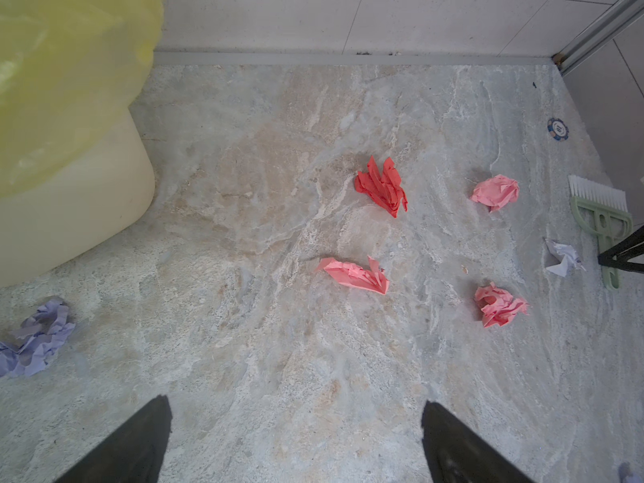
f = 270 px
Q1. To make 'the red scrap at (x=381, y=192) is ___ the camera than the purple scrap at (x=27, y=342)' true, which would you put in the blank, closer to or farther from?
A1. farther from

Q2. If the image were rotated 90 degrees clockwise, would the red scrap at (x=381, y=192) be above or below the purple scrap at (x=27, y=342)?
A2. below

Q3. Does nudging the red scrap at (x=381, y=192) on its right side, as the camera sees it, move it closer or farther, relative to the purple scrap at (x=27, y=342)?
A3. closer

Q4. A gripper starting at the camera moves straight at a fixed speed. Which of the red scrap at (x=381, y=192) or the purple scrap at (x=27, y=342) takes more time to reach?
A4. the red scrap

